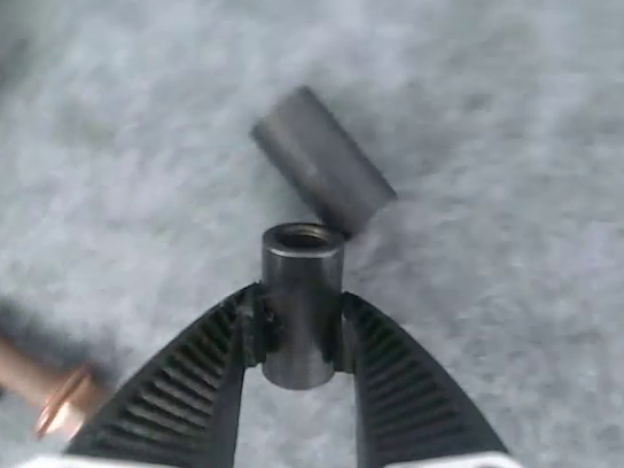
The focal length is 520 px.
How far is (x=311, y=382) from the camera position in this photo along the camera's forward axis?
0.394ft

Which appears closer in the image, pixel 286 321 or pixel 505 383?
pixel 286 321

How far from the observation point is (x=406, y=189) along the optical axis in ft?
0.436

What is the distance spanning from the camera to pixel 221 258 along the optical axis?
0.137 m

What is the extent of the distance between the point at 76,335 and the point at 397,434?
0.096 m

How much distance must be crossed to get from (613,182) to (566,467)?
7.9 centimetres

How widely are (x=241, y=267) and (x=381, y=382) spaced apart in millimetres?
55

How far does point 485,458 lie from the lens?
78mm

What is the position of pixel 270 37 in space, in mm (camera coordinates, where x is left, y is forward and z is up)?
(10, 129, 49)

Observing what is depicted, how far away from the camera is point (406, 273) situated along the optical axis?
0.136 m

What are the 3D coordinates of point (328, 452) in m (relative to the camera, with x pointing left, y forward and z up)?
(-0.005, 0.144, -0.060)

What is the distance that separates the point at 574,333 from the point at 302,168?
3.35 inches

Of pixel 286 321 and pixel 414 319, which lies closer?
pixel 286 321

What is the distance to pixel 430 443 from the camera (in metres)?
0.082

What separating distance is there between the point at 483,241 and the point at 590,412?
0.185 ft

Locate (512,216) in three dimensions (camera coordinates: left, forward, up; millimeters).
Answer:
(-52, 133, 5)

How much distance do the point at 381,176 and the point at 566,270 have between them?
0.056 m

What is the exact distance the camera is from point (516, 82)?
12.8 centimetres

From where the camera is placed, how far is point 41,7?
130mm

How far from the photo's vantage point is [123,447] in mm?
81

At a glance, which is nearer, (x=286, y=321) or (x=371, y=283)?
(x=286, y=321)
